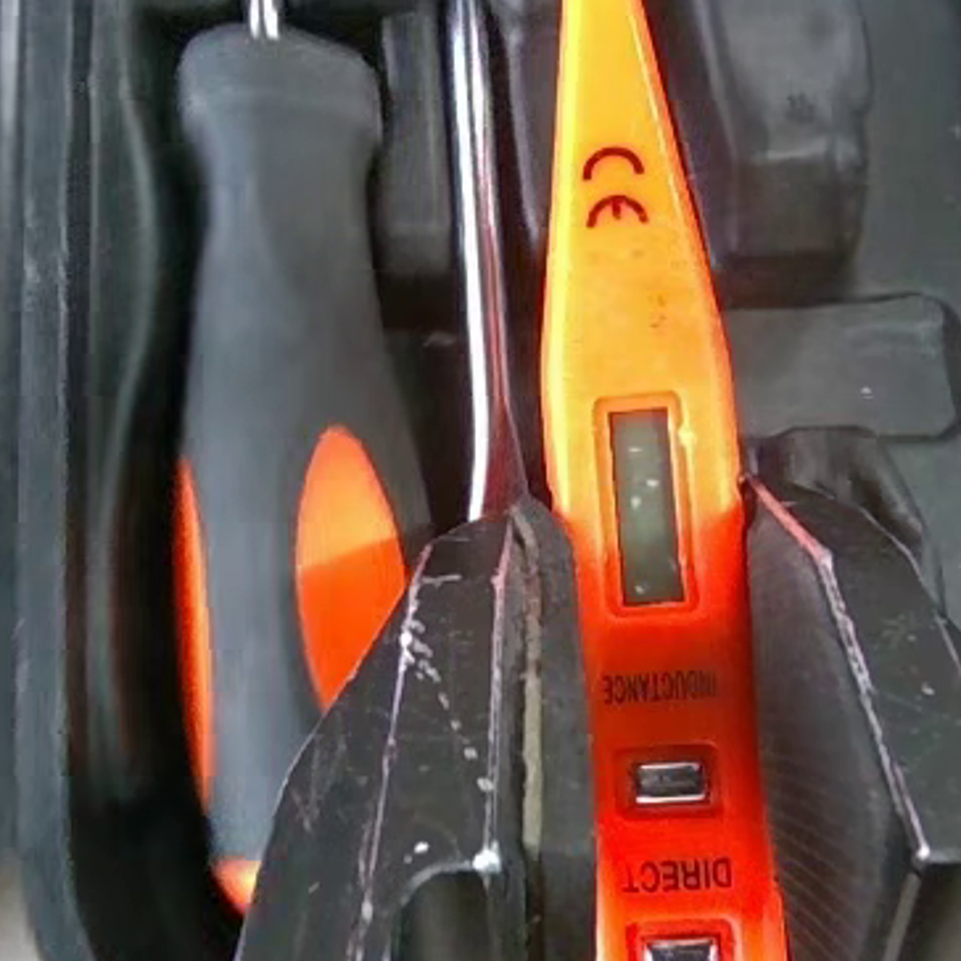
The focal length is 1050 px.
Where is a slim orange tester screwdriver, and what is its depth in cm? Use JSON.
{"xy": [642, 484], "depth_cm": 9.5}
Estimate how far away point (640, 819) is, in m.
0.090
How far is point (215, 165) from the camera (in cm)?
10.5
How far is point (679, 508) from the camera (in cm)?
9.4
